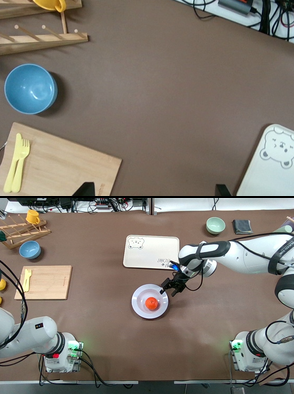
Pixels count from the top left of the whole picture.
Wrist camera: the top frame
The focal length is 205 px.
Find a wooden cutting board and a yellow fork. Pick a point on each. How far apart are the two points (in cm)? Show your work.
Wooden cutting board: at (56, 171), depth ≈ 58.8 cm
Yellow fork: at (19, 172), depth ≈ 58.2 cm
Offset in the image plane ≈ 10.3 cm
Depth offset = 58.8 - 58.2 = 0.6 cm
Distance = √(offset in the image plane² + depth offset²) = √(10.3² + 0.6²) = 10.3 cm
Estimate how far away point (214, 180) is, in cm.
60.6
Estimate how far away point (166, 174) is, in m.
0.604
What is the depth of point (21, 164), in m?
0.582
